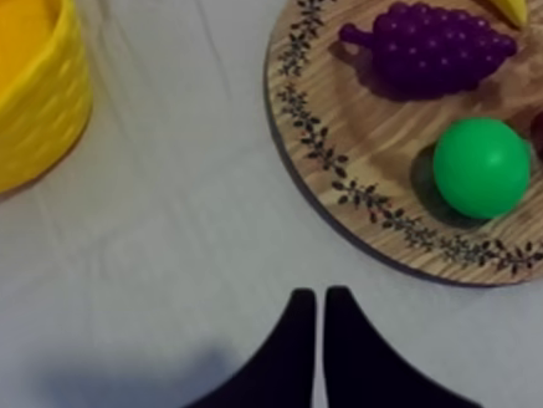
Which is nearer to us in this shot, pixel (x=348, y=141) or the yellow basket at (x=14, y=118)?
The yellow basket at (x=14, y=118)
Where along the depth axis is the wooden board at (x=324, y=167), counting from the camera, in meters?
0.34 meters
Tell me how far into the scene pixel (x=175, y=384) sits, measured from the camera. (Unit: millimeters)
313 millimeters
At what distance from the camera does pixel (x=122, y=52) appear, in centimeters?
40 centimeters
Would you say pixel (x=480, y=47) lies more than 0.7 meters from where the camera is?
No
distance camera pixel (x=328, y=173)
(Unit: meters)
0.34 meters
